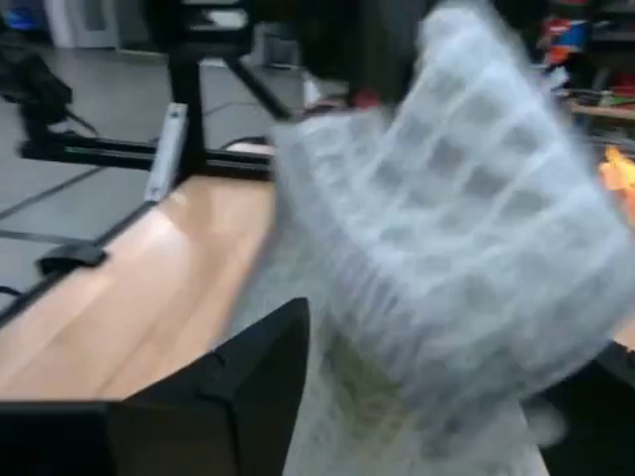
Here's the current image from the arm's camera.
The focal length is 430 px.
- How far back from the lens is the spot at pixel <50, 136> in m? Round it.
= 0.70
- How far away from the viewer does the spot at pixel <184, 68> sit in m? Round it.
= 0.61
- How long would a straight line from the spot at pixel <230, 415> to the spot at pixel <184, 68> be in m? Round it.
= 0.63
